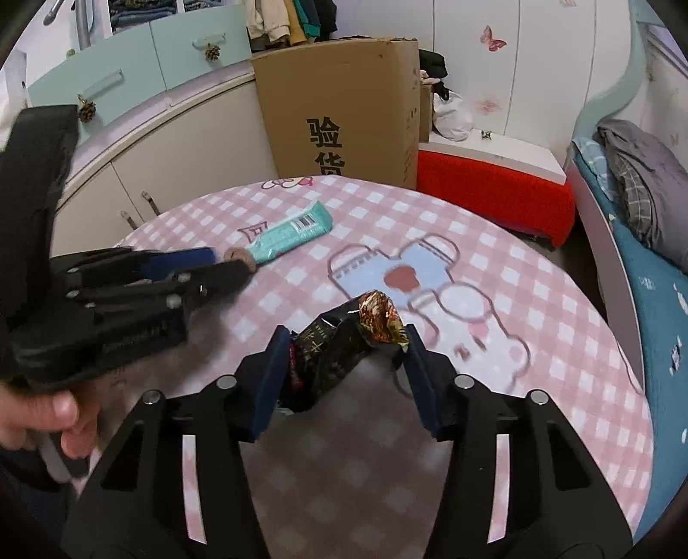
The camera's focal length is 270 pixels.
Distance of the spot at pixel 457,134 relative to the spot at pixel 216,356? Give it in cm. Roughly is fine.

approximately 118 cm

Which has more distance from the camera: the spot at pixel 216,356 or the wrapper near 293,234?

the wrapper near 293,234

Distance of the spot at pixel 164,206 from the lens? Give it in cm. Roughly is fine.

approximately 54 cm

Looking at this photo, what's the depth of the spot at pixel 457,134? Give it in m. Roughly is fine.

approximately 0.94 m

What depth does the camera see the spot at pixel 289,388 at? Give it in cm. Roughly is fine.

approximately 10 cm

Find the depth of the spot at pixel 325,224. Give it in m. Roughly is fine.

approximately 0.19 m

